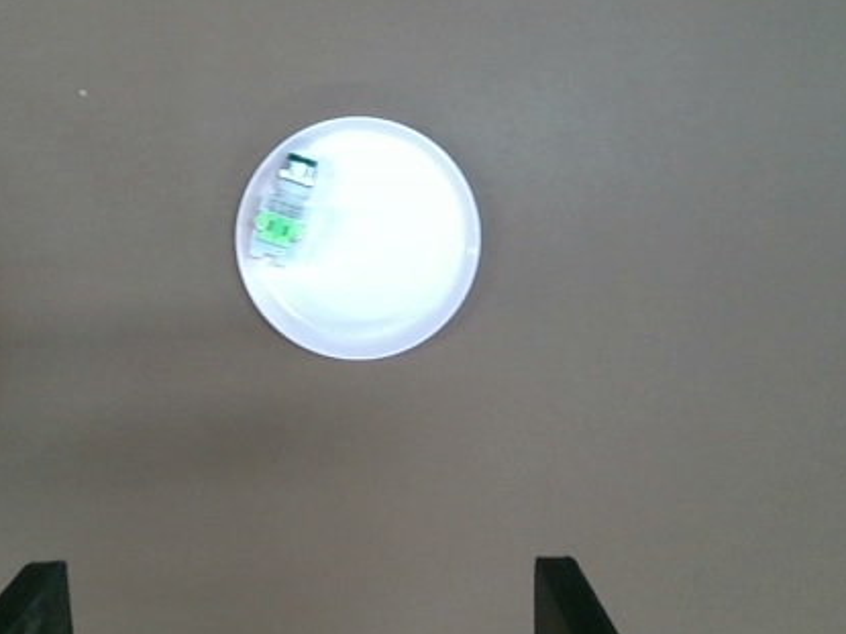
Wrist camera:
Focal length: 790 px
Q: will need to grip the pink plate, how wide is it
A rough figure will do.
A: 7 in.
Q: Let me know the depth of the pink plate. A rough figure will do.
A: 24 in.
